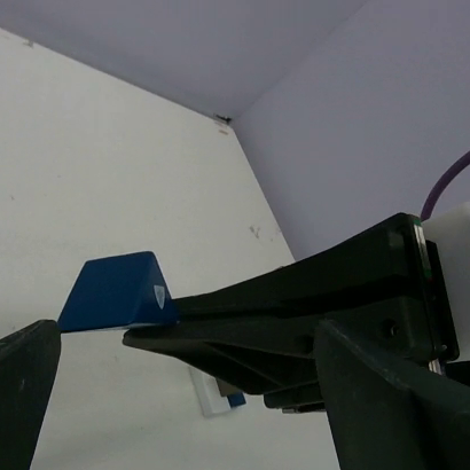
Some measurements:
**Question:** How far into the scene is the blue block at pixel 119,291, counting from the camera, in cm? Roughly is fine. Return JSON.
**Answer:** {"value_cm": 17}

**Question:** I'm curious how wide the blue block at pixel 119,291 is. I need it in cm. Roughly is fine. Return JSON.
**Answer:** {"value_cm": 4}

